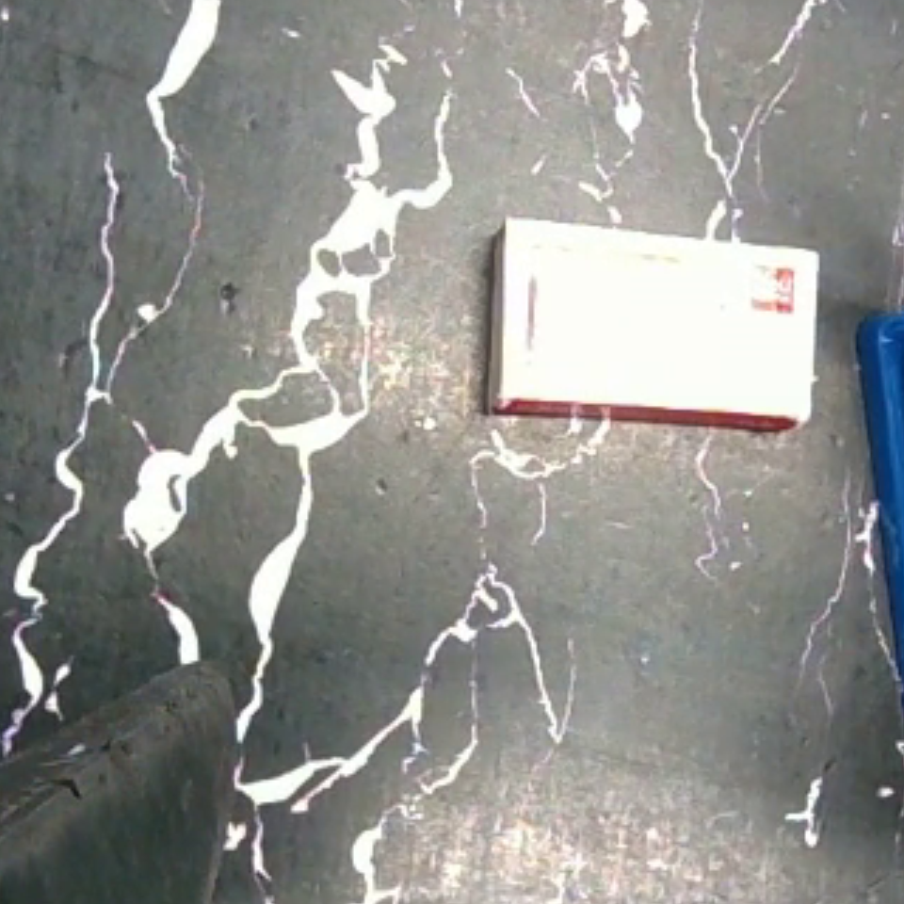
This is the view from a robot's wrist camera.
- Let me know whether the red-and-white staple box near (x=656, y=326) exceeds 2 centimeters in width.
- yep
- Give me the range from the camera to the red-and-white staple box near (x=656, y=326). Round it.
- I'd estimate 0.26 meters.
